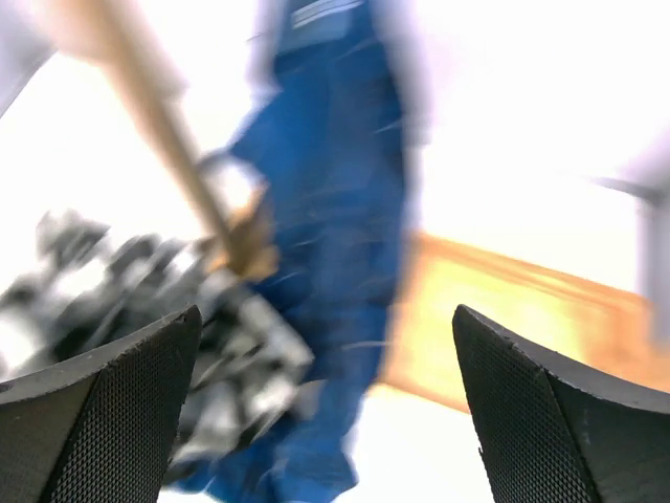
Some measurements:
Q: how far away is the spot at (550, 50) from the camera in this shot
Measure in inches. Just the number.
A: 20.4
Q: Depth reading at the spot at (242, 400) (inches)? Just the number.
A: 16.9
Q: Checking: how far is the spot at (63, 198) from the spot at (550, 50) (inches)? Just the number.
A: 29.6
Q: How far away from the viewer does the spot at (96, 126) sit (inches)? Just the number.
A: 28.5
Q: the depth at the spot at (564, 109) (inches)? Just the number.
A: 23.1
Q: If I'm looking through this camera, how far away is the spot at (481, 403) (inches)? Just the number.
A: 4.8
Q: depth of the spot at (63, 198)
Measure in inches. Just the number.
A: 26.2
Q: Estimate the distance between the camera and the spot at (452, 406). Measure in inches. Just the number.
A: 21.1
